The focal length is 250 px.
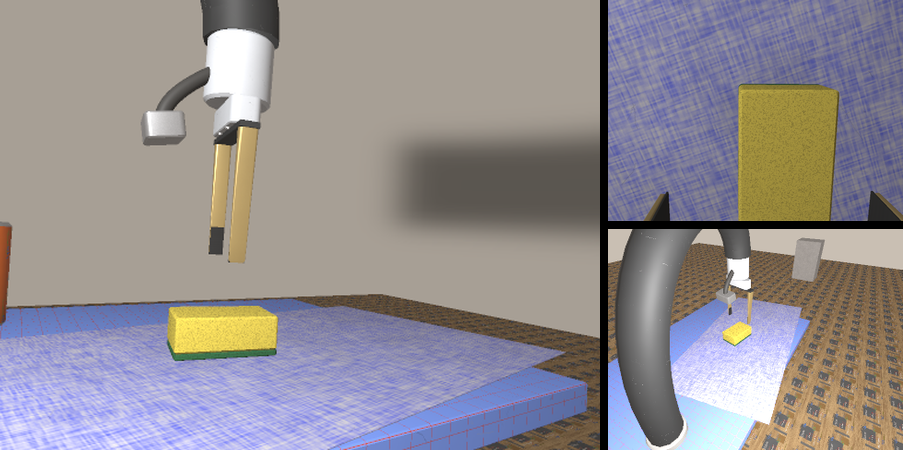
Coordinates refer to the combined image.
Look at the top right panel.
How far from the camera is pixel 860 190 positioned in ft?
0.751

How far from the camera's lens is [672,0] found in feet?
0.604

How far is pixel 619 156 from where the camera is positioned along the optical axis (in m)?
0.206

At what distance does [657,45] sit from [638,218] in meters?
0.149

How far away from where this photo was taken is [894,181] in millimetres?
230

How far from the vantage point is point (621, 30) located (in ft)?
0.609

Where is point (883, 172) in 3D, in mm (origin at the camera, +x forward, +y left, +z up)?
(227, -112, -54)

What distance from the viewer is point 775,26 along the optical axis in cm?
19.4

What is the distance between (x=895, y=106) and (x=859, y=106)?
0.031m

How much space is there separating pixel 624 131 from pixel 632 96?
3.0 cm

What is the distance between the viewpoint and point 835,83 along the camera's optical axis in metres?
0.207

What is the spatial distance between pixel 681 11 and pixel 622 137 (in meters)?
0.112

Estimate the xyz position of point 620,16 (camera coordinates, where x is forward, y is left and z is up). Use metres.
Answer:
(0.183, 0.102, 0.071)

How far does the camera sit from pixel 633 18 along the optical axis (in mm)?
184
